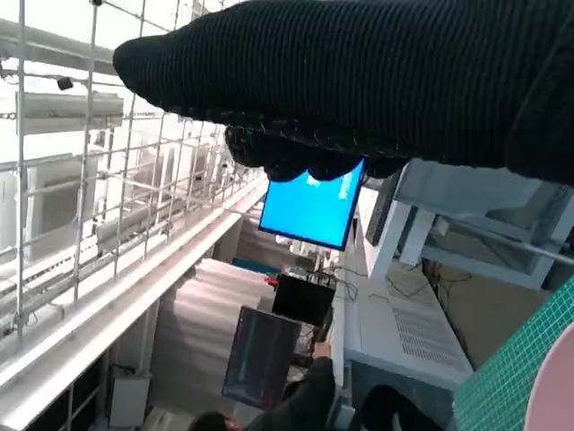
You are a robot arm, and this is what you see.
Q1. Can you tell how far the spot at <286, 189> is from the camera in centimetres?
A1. 97.8

